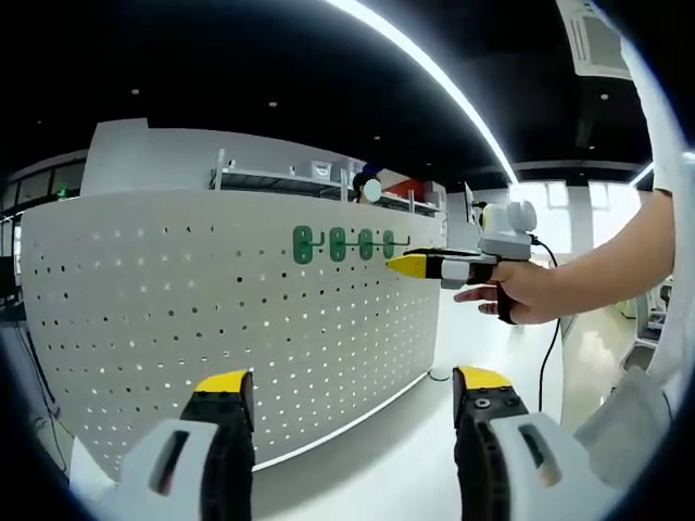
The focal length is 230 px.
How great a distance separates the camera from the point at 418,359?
0.47 metres

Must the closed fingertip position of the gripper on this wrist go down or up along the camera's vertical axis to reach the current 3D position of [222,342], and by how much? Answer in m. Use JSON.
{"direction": "down", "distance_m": 0.029}

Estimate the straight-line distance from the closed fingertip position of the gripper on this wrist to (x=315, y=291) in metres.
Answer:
0.16

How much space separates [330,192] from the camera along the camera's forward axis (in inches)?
120.00

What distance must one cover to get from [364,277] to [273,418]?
23.8cm

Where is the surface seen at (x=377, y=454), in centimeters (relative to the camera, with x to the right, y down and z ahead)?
(4.0, 29.3, 26.6)

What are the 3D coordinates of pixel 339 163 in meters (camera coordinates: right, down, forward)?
(-0.157, -1.332, 2.785)

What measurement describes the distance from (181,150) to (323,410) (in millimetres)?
2907

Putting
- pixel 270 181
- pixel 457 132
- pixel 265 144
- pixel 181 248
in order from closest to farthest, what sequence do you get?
pixel 181 248
pixel 270 181
pixel 265 144
pixel 457 132

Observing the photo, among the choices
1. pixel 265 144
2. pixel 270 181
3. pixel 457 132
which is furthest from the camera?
pixel 457 132

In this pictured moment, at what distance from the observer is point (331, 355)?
300 mm

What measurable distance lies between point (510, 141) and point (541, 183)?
206.9 cm

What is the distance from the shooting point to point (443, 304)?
1134 millimetres

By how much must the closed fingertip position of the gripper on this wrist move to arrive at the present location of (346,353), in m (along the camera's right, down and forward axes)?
(-0.004, 0.078, 0.196)

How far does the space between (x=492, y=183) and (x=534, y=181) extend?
120.4 centimetres

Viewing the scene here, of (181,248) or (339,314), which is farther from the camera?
(339,314)

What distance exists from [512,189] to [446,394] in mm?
5890

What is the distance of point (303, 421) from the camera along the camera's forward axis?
0.892ft

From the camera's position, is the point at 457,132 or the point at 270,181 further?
the point at 457,132

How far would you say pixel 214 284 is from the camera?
0.645 ft

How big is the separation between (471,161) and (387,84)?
281.5 centimetres

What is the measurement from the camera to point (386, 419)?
0.35 m

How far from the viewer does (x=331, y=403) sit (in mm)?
305

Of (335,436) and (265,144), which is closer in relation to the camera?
(335,436)

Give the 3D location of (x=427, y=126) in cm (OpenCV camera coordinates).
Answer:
(112.0, -205.4, 280.8)

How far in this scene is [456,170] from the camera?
4.37m

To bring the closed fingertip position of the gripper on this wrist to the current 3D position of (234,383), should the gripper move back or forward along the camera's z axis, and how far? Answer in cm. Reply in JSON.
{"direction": "back", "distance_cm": 3.8}
